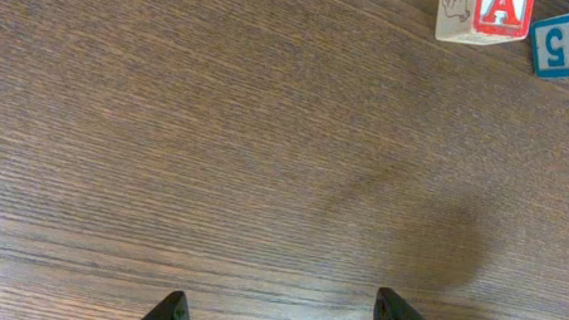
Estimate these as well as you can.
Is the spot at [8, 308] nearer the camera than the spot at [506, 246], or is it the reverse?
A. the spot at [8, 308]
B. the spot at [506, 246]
A
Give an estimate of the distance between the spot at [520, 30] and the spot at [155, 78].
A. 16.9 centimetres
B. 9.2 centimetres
A
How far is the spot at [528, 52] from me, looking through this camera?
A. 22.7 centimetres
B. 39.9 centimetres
A
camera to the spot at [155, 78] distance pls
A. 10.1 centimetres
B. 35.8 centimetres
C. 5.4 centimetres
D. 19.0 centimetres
D
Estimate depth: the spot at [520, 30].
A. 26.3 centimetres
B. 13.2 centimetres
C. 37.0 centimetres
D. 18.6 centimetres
D
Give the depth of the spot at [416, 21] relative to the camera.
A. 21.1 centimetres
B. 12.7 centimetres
A
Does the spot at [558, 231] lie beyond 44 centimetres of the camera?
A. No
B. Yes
A
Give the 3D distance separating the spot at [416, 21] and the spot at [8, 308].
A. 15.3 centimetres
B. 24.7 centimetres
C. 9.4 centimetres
B
